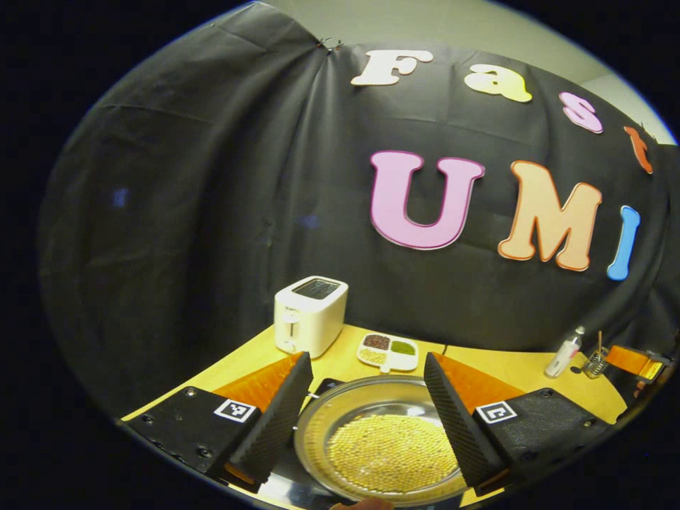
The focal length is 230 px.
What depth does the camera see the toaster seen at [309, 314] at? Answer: It's 435 millimeters away.
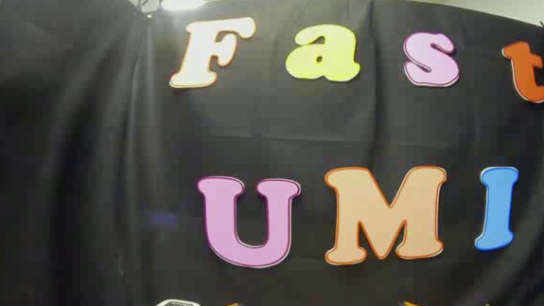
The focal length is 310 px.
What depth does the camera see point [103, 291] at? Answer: It's 758 millimeters away.
